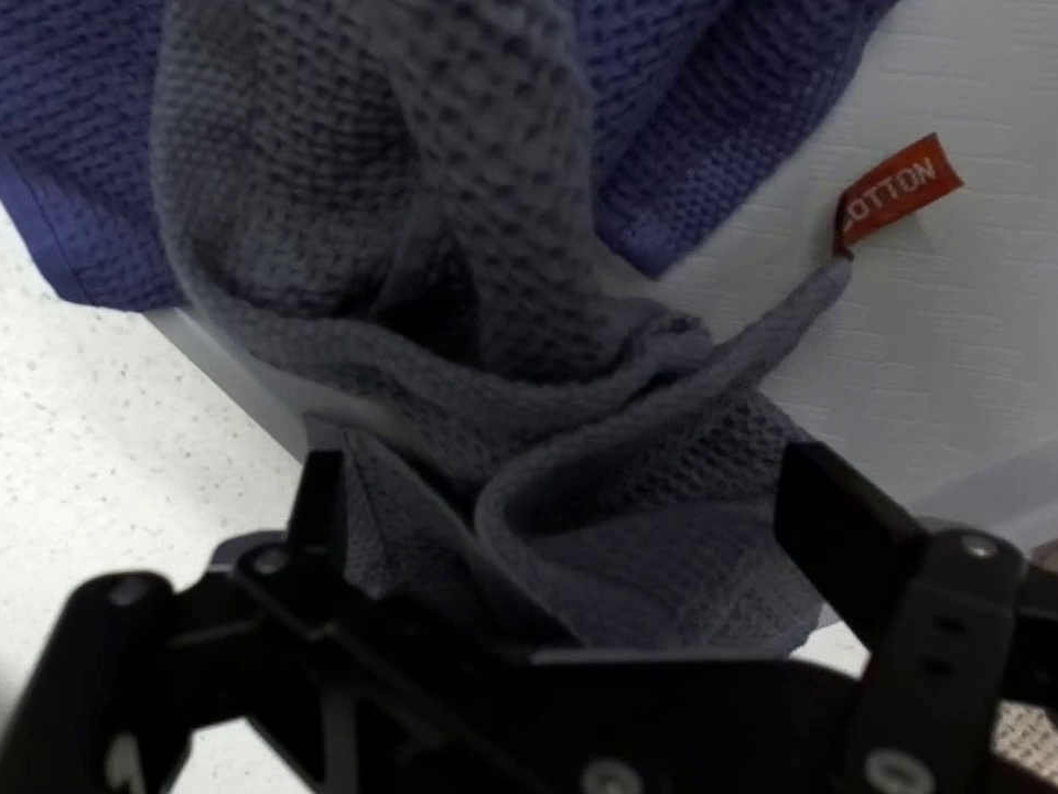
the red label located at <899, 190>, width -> Close to 0.013 metres.
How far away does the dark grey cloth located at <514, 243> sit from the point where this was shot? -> It's 0.132 metres away.
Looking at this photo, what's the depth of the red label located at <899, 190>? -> About 0.183 metres from the camera.
